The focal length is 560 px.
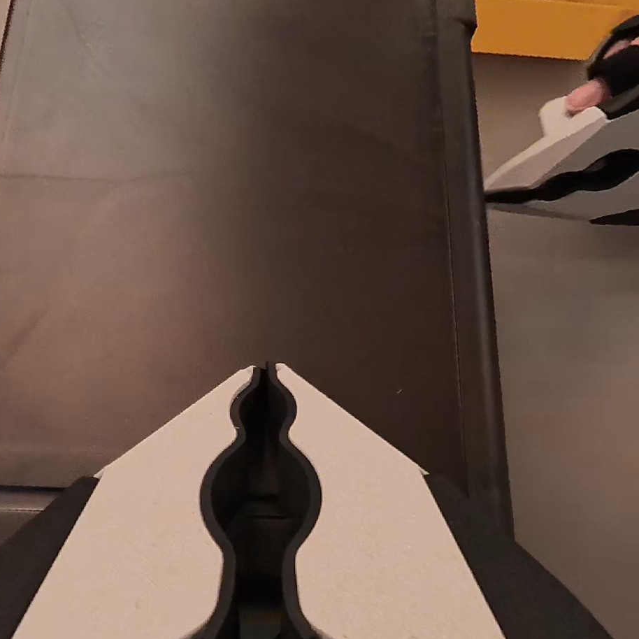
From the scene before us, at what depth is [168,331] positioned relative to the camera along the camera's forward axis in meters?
0.159

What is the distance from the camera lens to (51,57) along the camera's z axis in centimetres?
19.9

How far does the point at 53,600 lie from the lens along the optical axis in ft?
0.216

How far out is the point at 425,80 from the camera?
20.9 cm

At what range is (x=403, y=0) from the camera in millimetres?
224

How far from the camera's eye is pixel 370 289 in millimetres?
171

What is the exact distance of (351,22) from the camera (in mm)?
217

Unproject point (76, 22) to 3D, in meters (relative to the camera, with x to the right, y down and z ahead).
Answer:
(-0.084, -0.097, 0.207)

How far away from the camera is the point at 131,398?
0.148 metres

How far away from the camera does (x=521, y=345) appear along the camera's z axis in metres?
0.413
